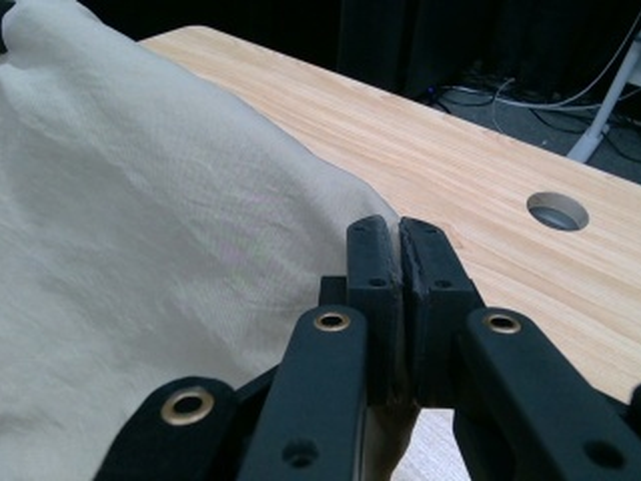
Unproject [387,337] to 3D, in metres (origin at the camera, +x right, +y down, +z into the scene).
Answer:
(0.012, 0.018, 0.078)

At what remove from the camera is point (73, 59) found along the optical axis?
0.596 ft

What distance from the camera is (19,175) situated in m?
0.184

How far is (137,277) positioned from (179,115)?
60 millimetres

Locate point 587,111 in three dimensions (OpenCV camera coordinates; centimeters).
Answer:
(113.0, -54.6, 174.3)

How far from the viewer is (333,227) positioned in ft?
0.410

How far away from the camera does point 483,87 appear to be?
76.29 inches

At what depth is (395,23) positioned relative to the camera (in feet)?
4.854

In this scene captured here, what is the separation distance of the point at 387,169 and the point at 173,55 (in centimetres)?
34.4

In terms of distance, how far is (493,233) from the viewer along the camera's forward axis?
1.067 feet

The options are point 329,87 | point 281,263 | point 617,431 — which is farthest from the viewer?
point 329,87

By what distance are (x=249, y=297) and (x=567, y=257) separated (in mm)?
267

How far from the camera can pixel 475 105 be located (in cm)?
182.9

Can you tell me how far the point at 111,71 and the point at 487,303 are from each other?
9.52 inches

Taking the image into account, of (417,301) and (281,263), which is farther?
(281,263)

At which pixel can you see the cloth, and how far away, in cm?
(133, 231), 16.1 cm

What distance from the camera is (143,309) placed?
16.1 cm

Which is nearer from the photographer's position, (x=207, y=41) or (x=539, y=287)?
(x=539, y=287)
